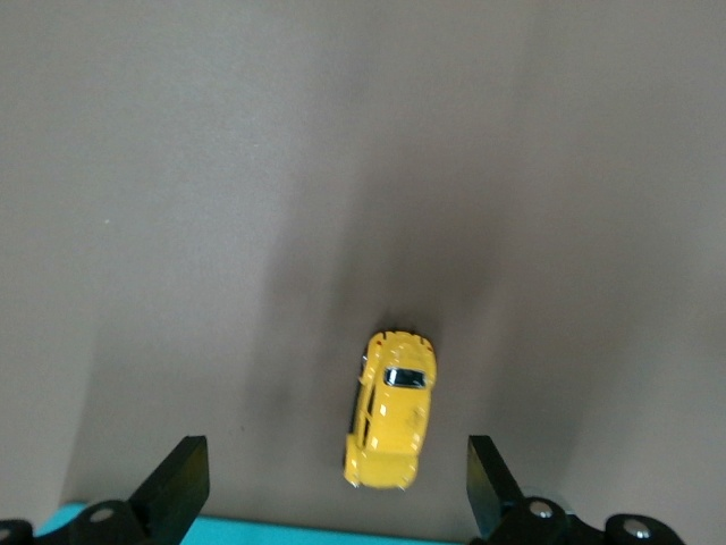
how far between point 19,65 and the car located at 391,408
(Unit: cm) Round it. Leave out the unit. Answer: 27
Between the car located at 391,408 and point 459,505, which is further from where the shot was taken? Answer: point 459,505
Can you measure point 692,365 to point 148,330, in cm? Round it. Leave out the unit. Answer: 38
